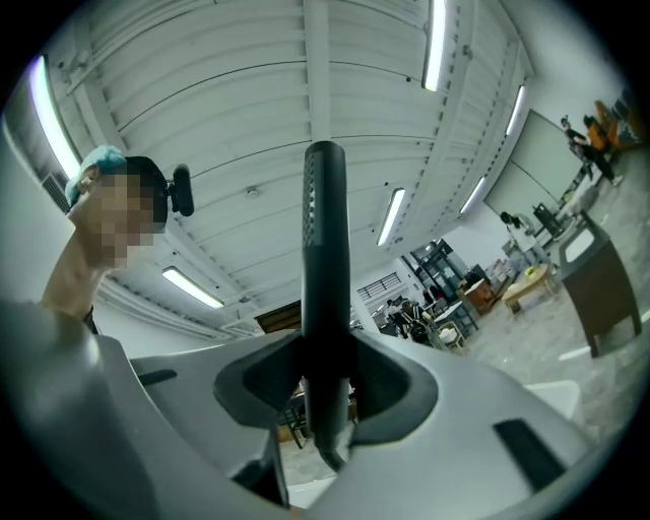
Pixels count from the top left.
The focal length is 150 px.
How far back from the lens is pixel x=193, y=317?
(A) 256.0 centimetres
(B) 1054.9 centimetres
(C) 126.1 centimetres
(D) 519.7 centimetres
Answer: (A)
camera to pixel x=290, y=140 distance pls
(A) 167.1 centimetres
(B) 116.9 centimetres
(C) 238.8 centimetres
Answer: (B)
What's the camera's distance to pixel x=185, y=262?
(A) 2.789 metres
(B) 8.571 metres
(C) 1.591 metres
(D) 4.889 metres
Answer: (C)
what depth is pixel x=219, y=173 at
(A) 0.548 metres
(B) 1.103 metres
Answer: (B)
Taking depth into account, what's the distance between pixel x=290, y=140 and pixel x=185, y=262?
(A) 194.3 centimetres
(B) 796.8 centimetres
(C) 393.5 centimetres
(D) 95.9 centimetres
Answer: (A)
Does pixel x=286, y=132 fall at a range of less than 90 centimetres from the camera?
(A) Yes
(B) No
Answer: (B)
